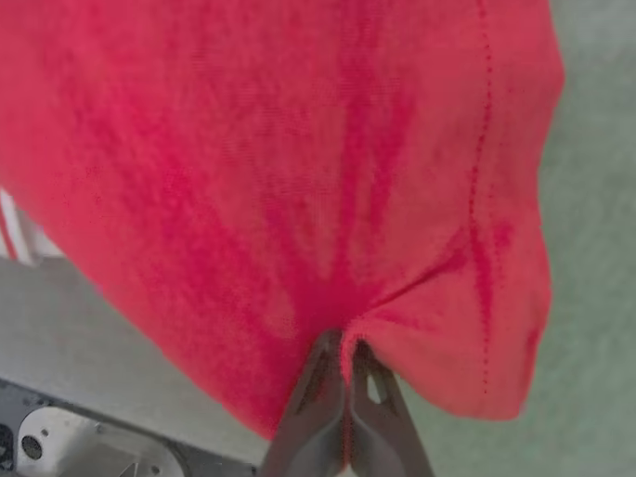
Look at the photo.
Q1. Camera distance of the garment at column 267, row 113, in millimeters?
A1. 108mm

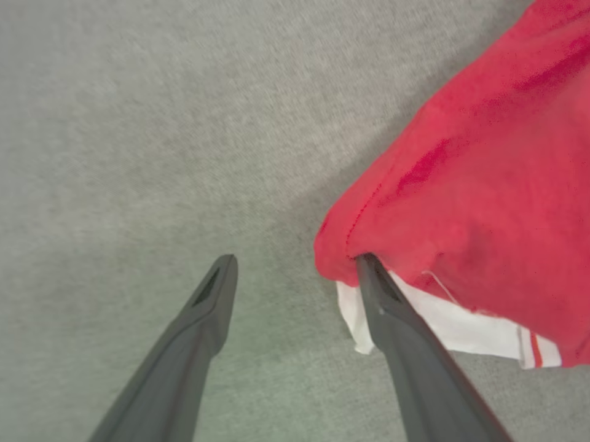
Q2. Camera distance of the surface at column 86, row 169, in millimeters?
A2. 179mm

